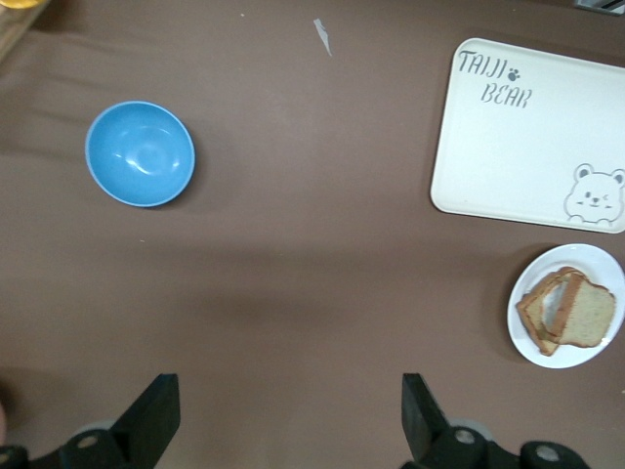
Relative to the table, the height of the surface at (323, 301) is 0 in.
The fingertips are 17 in off the table.
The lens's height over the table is 23 in.
